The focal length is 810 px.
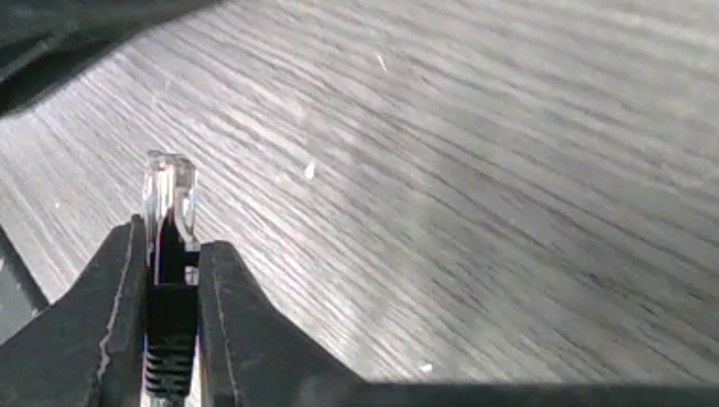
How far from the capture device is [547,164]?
137 mm

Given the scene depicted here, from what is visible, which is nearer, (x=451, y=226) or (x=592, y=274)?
(x=592, y=274)

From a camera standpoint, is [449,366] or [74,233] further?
[74,233]

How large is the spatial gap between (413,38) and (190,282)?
0.062 meters

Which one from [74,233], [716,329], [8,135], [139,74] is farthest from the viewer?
[8,135]

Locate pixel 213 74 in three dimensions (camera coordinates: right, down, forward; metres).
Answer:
(-0.039, -0.035, 0.213)

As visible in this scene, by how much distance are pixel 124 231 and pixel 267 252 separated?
63mm

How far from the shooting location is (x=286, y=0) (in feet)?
0.604

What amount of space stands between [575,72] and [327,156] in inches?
2.47

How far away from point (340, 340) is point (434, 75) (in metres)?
0.063

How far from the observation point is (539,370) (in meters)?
0.143

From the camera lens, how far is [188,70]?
0.727ft

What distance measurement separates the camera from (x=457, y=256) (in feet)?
0.505

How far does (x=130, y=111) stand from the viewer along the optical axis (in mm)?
253

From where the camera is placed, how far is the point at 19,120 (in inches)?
13.58

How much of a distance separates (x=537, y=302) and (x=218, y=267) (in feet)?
0.176

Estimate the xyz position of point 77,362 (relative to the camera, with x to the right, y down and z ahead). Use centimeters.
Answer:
(-3.0, 1.7, 8.3)

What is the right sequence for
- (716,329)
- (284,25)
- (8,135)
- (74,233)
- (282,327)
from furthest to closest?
(8,135)
(74,233)
(284,25)
(716,329)
(282,327)

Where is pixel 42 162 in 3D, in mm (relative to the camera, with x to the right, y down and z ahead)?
(-134, -17, 326)

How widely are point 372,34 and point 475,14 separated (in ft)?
0.086

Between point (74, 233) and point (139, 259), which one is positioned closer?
point (139, 259)

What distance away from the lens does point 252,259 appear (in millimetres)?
206

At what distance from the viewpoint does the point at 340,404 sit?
36 mm
